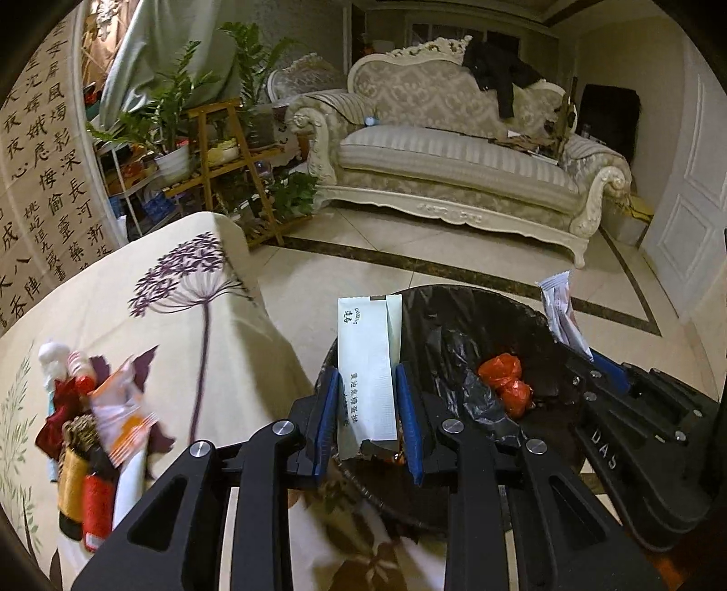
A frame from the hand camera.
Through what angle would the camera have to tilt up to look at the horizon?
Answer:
43°
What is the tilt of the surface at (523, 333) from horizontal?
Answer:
75°
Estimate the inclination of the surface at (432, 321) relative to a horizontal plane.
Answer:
46°
